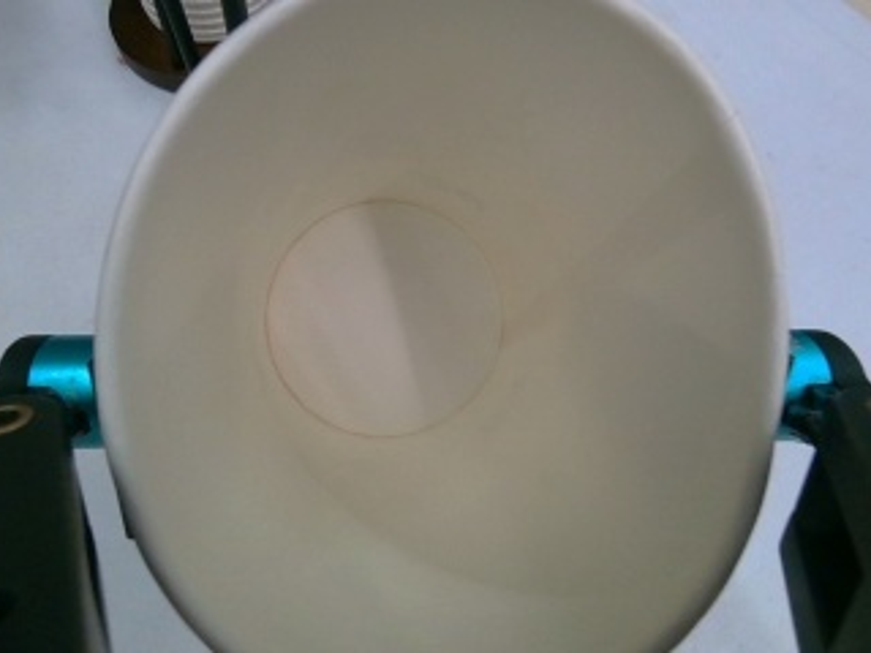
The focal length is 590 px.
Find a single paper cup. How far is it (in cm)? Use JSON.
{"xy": [439, 327], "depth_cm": 11.4}
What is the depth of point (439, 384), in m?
0.114
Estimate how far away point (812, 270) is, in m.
0.242
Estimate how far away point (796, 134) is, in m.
0.274
